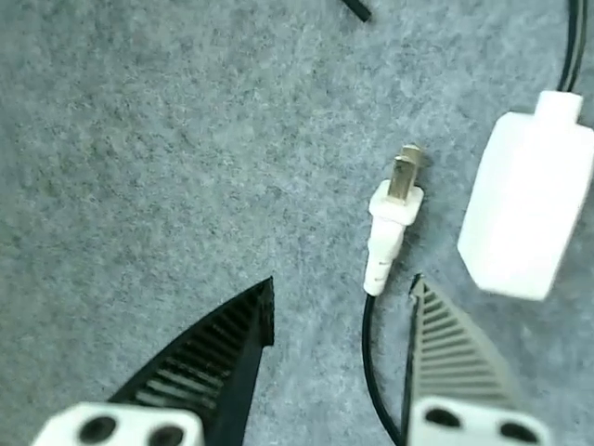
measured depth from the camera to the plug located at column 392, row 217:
0.129 m
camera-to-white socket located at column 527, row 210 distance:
0.112 m
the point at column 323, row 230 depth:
0.158 m
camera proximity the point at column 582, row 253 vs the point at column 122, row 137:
the point at column 582, row 253
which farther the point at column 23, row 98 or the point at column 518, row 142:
the point at column 23, row 98
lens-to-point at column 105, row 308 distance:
0.200 m
